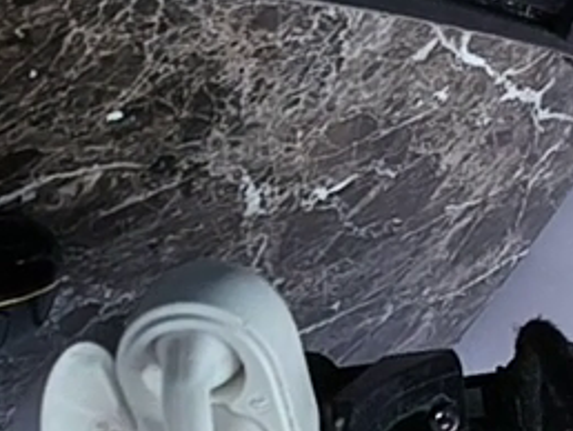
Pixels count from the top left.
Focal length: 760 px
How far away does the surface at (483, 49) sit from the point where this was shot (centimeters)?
33.5cm
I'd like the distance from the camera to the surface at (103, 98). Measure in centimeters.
20.0cm
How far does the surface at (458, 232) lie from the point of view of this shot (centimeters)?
48.5cm
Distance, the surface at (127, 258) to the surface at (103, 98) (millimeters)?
74mm
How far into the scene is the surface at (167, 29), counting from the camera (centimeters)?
19.9cm
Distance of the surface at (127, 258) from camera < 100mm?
no
